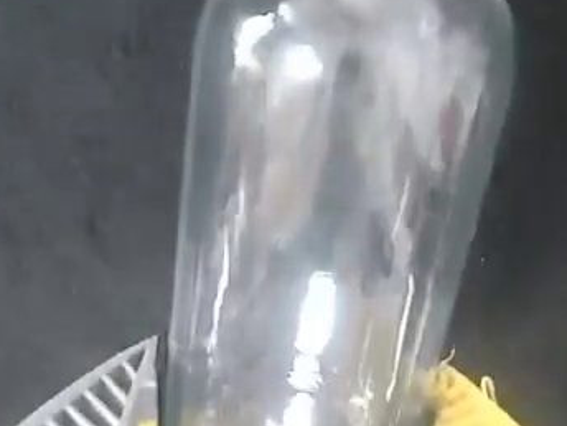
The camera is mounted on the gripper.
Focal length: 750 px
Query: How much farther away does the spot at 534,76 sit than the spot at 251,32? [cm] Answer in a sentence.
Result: How much farther the spot at 534,76 is than the spot at 251,32 from the camera: 3.0 cm.
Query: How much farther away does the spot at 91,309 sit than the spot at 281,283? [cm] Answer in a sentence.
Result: How much farther the spot at 91,309 is than the spot at 281,283 from the camera: 4.2 cm.
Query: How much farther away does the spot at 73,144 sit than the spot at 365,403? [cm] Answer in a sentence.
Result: How much farther the spot at 73,144 is than the spot at 365,403 from the camera: 2.8 cm.
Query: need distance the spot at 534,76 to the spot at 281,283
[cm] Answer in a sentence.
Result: A straight line from the spot at 534,76 to the spot at 281,283 would be 5.6 cm long.
